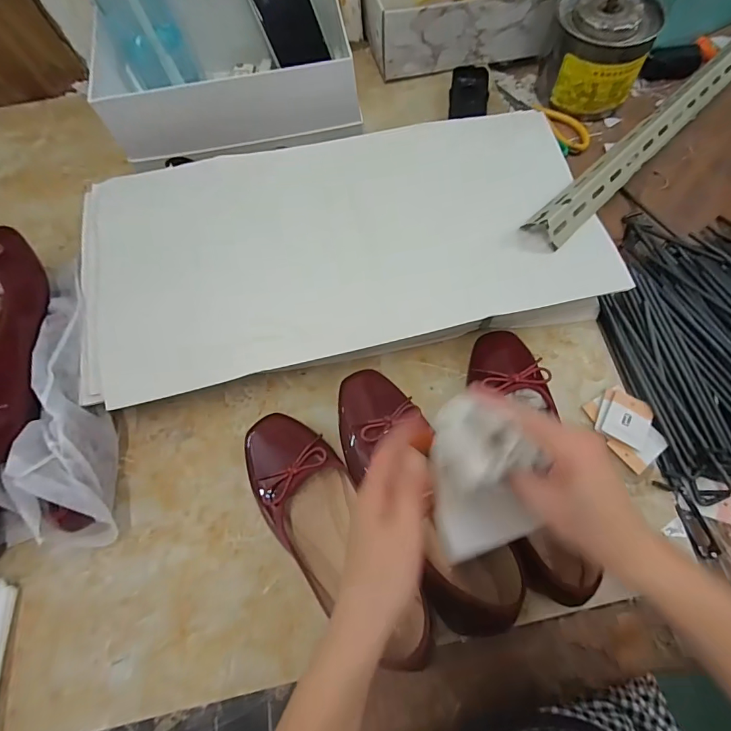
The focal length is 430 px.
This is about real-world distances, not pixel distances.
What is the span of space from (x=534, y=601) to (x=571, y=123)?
0.62 metres

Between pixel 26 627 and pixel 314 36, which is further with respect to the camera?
pixel 314 36

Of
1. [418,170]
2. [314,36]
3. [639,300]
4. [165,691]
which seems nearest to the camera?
[165,691]

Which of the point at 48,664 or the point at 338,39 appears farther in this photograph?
the point at 338,39

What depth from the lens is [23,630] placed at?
43.1 cm

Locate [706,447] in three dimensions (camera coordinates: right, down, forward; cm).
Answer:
(34.5, 8.3, 40.8)

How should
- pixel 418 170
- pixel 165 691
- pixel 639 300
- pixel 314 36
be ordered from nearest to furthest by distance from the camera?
pixel 165 691, pixel 639 300, pixel 418 170, pixel 314 36

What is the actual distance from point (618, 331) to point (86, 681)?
62.1 centimetres

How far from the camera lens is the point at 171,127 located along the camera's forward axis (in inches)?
22.52

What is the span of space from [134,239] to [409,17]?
44.6cm

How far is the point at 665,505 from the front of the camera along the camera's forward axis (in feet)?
1.31

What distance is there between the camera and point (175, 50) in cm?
58.5

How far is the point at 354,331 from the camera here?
49.6cm

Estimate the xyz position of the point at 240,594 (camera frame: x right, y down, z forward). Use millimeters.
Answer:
(-114, 213, 417)

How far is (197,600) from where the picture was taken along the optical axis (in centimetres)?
42.0

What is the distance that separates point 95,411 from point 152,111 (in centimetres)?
36.9

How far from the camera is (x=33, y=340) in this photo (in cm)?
44.4

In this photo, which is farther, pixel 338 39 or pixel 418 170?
pixel 338 39

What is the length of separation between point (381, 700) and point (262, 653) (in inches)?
4.46

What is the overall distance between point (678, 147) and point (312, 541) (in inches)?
27.49

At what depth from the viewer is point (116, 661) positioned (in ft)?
1.36

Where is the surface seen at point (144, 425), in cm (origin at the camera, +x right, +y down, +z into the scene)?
(-23.2, 6.3, 48.2)

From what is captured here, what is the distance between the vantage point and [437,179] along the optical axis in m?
0.51
